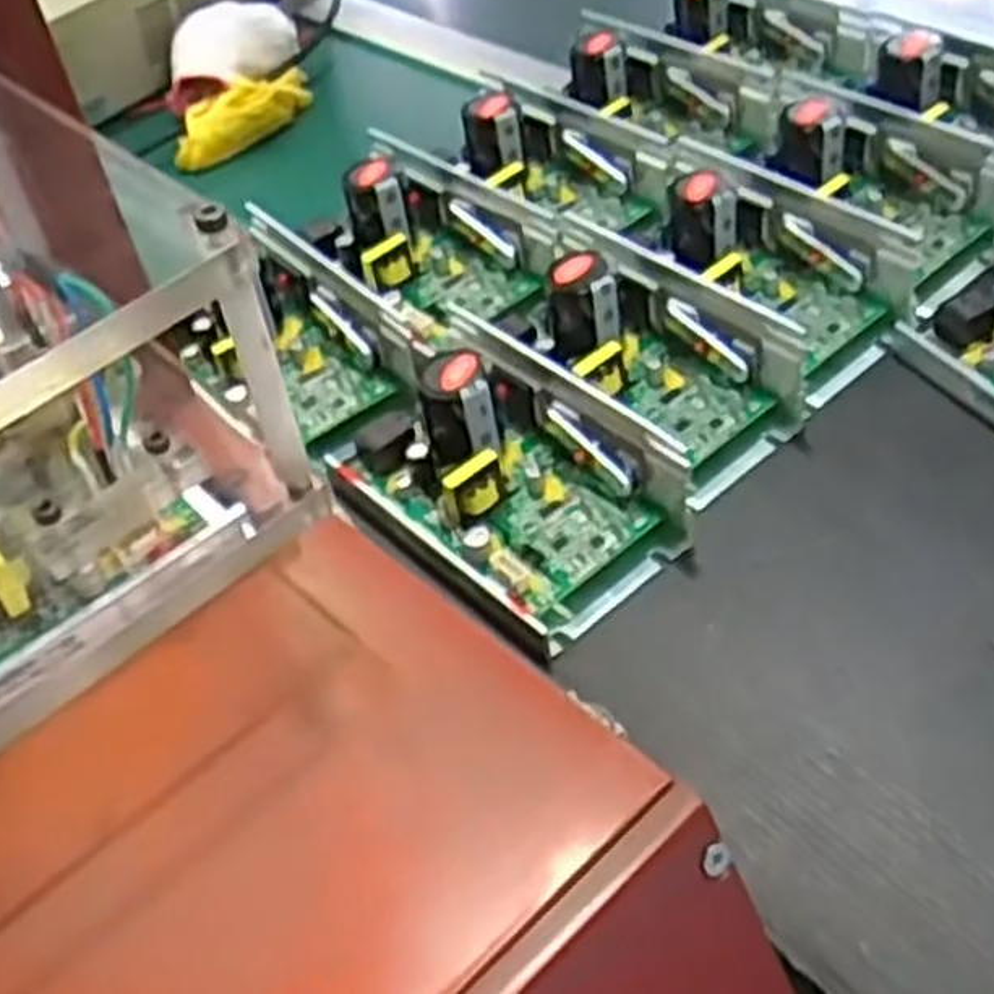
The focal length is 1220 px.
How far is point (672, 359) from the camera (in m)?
0.468
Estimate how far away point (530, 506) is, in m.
0.432
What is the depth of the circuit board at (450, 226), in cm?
56.5
